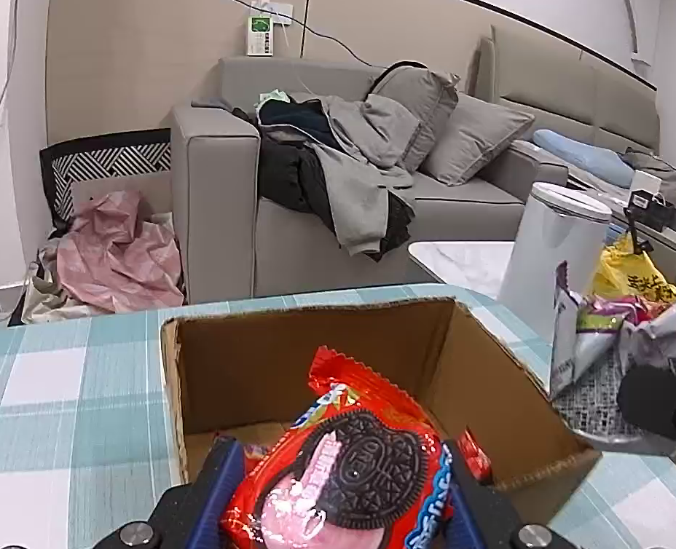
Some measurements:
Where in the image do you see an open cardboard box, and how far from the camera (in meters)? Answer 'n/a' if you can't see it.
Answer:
(291, 355), 0.33 metres
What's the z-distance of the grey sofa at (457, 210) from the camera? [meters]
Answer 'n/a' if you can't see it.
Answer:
1.67 metres
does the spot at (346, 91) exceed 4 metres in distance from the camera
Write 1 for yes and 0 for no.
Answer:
0
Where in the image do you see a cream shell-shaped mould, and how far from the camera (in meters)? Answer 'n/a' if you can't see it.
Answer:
n/a
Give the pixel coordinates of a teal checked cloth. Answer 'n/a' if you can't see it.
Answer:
(6, 429)
